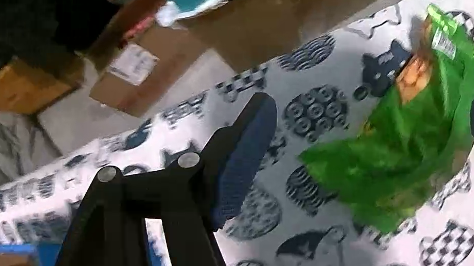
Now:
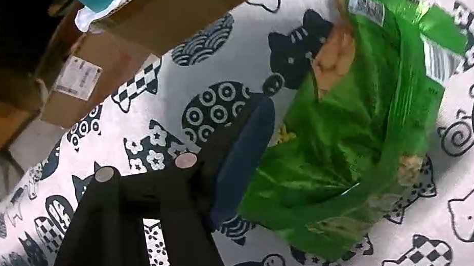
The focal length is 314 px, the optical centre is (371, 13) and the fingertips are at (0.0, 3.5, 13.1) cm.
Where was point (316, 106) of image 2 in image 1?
[400, 109]
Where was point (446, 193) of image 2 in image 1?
out of view
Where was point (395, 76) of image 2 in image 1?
[459, 93]
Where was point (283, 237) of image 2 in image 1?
[352, 209]
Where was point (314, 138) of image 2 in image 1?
[396, 132]
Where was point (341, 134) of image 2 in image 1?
[417, 130]
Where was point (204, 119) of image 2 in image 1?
[302, 113]
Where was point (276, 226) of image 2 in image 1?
[350, 199]
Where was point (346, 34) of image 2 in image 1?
[424, 61]
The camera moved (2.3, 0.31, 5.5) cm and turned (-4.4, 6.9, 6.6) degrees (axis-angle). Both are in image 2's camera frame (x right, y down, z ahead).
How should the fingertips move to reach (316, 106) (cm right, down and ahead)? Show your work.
Same point in image 1: (400, 109)
Lens distortion: too large to triangulate
Estimated depth ≈ 12.0 cm
Right of the camera ≈ -2.2 cm
Down from the camera ≈ 3.7 cm
From the fingertips = (right, down, depth) − fingertips = (-2.2, 3.7, 12.0) − (0.0, 3.5, 13.1) = (-2.2, 0.2, -1.1) cm
Would the fingertips close on that exact spot? maybe
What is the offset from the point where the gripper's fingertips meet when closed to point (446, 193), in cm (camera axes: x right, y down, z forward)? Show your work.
Same point in image 1: out of view, so can't triangulate
Estimated depth ≈ 14.7 cm
Right of the camera ≈ 4.1 cm
Down from the camera ≈ 9.9 cm
From the fingertips = (right, down, depth) − fingertips = (4.1, 9.9, 14.7) − (0.0, 3.5, 13.1) = (4.1, 6.4, 1.6) cm
Would the fingertips close on that exact spot? no
